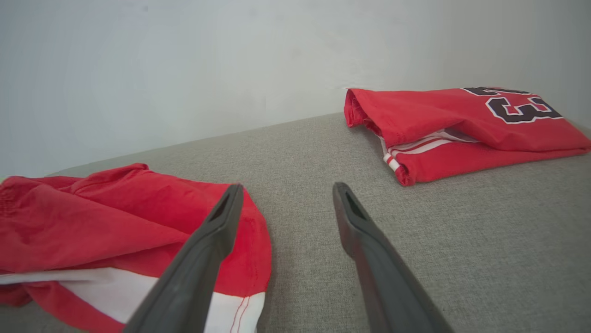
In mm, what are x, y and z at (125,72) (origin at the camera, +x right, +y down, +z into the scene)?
(-389, -255, 505)

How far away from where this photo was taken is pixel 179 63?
49.0cm

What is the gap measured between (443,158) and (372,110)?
0.294 feet

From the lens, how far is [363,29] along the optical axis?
0.44 meters

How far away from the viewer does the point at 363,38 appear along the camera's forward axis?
451 mm

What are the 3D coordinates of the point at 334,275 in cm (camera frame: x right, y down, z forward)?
(2.7, 6.4, 16.0)

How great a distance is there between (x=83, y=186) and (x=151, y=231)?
9.9cm

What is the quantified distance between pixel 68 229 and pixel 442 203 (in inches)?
12.49

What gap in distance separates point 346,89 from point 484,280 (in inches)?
18.16

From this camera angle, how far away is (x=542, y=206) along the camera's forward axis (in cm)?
16.8

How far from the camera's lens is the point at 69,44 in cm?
47.5

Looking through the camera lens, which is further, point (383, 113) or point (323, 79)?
point (323, 79)

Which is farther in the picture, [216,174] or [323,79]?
[323,79]

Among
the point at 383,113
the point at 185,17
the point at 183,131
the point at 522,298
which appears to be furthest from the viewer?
the point at 183,131

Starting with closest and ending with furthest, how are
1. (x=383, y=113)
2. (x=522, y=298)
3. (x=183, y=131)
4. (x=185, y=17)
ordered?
(x=522, y=298) < (x=383, y=113) < (x=185, y=17) < (x=183, y=131)

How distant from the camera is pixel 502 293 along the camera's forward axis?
13.1 centimetres

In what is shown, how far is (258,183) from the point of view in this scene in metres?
0.25

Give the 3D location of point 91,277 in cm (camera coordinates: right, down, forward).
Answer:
(-16.7, 7.6, 17.8)

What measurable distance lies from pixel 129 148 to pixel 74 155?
18.0 cm

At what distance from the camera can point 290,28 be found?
447 mm

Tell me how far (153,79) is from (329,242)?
1.846 feet

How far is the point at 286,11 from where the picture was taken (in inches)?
17.00

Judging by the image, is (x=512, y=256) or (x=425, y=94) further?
(x=425, y=94)
